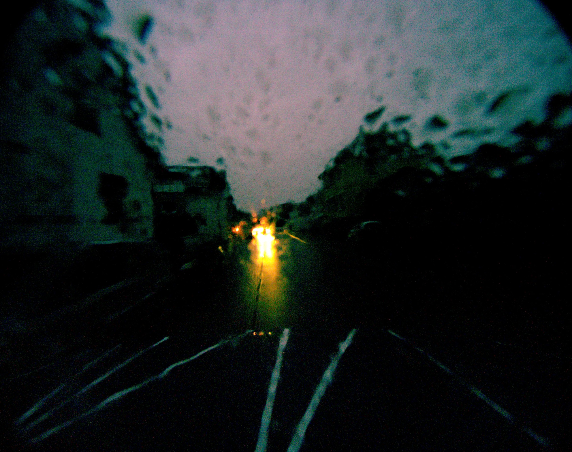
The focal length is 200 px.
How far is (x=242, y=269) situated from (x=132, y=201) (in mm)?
5166

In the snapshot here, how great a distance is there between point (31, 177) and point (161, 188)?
22.3 metres

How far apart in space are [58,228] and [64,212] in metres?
0.44

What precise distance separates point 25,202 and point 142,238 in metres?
4.28

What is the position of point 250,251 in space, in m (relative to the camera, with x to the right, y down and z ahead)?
(-2.66, 1.67, 14.57)

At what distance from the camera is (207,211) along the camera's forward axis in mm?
25872

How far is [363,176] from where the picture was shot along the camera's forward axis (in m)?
17.9

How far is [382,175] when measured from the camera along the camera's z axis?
17.9m

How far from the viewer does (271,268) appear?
8.18m

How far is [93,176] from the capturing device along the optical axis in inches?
245

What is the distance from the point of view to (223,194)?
91.5 ft

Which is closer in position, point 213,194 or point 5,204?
point 5,204

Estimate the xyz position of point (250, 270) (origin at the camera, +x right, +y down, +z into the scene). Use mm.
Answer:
(-1447, 1687, 7998)

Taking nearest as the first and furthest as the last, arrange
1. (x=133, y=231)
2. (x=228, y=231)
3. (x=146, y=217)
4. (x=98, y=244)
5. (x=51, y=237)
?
(x=51, y=237), (x=98, y=244), (x=133, y=231), (x=146, y=217), (x=228, y=231)

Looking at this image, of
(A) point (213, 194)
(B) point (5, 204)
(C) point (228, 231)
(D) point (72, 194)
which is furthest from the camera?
(C) point (228, 231)

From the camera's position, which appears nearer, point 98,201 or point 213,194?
point 98,201

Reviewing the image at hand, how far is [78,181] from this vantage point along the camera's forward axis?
5709mm

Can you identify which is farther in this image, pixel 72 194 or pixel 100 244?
pixel 100 244

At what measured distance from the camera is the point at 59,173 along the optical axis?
518 centimetres

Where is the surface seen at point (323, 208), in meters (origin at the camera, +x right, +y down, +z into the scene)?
(5.06, -2.79, 27.80)

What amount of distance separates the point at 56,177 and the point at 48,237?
5.00 feet

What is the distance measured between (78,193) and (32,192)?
3.75 ft

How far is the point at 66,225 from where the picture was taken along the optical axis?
17.3ft
